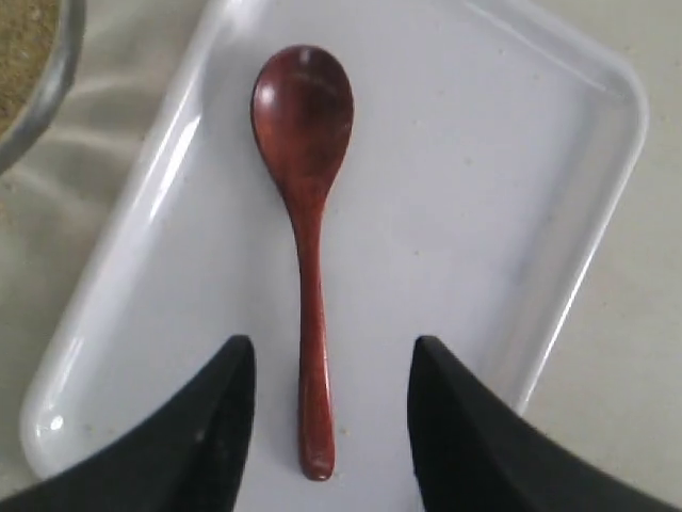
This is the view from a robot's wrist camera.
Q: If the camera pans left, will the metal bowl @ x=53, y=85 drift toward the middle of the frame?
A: yes
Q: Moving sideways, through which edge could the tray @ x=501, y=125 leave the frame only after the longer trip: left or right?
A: left
